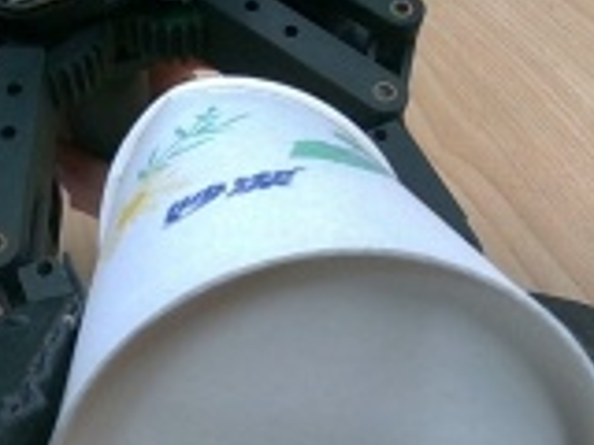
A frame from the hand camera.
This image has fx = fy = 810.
For point (x=569, y=68) versus point (x=31, y=387), the deeper object is point (x=569, y=68).
For point (x=462, y=53) versus point (x=187, y=198), the deeper object is point (x=462, y=53).
From where the picture was taken, point (x=124, y=331) is about 3 inches away.
Straight-line distance, point (x=31, y=387) to point (x=187, y=276): 1 inch.
